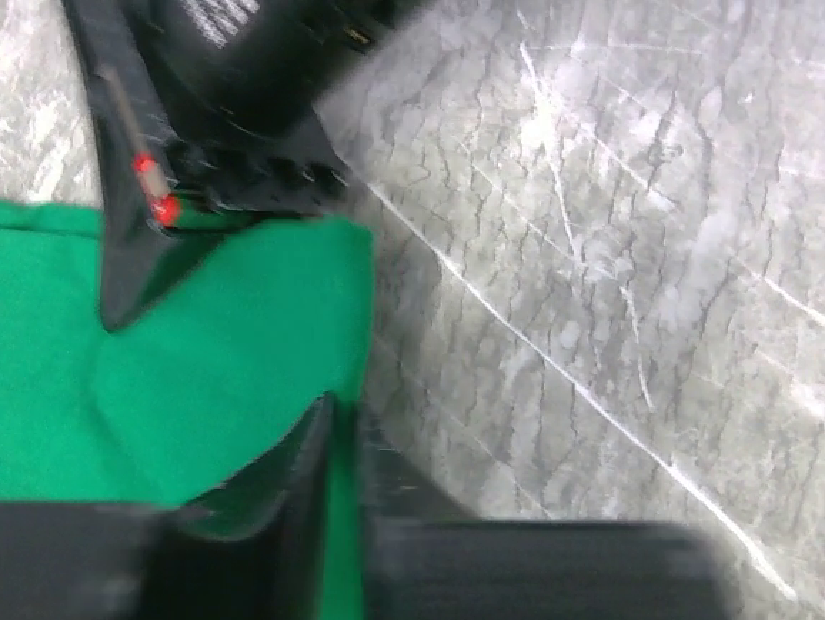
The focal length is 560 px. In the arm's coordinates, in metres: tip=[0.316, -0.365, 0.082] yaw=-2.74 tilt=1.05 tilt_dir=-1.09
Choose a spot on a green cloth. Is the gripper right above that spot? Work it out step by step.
Green cloth: at (36, 406)
Going straight down, the gripper lands at: (373, 421)
Error right in the image ≈ -0.133 m
Error up in the image ≈ 0.003 m
Image right, in the arm's axes = (cos(yaw), sin(yaw)) = (cos(-2.74), sin(-2.74)) = (-0.920, -0.391)
Image up, in the arm's axes = (-sin(yaw), cos(yaw)) = (0.391, -0.920)
Move = error right · image right + error up · image up = -0.133 · (-0.920, -0.391) + 0.003 · (0.391, -0.920) = (0.124, 0.049) m
Goal = tip + move = (0.316, -0.365) + (0.124, 0.049) = (0.440, -0.316) m
Distance to move = √(0.124² + 0.049²) = 0.133 m
Lined up (within 0.02 m)? 0.133 ≥ 0.02, so no
